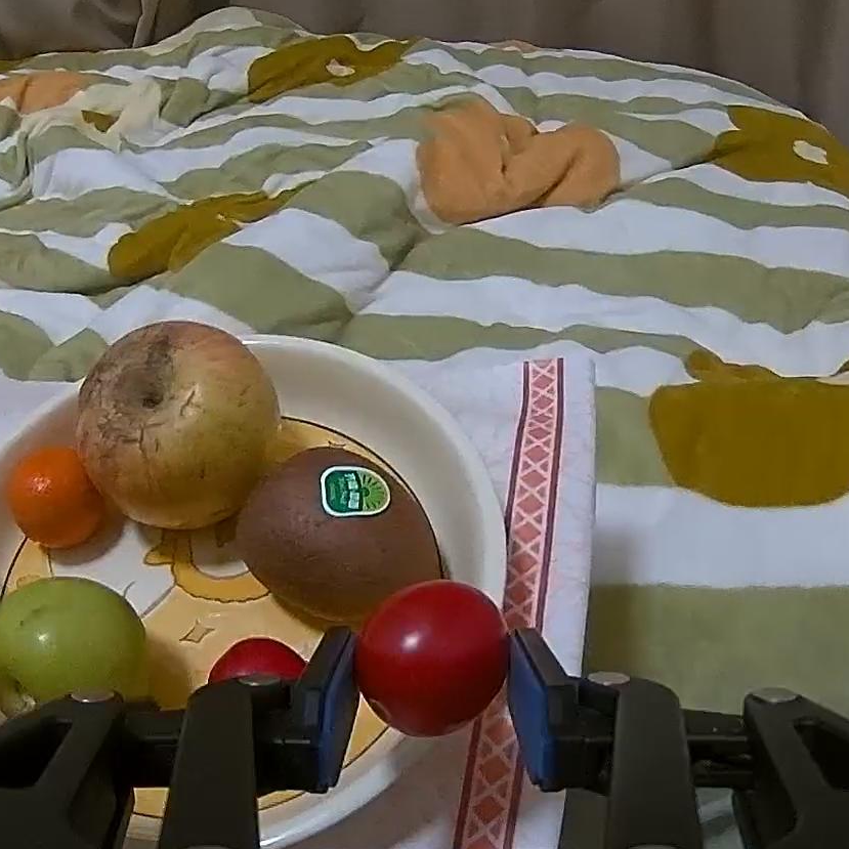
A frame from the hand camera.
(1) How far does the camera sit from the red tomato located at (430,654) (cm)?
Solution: around 13.3 cm
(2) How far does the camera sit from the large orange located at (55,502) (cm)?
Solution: around 25.3 cm
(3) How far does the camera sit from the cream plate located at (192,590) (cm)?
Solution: around 25.8 cm
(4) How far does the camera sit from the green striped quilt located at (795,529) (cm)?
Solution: around 38.4 cm
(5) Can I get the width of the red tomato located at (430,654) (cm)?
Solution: around 3.0 cm
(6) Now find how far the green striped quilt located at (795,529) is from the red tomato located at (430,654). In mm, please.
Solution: around 321 mm
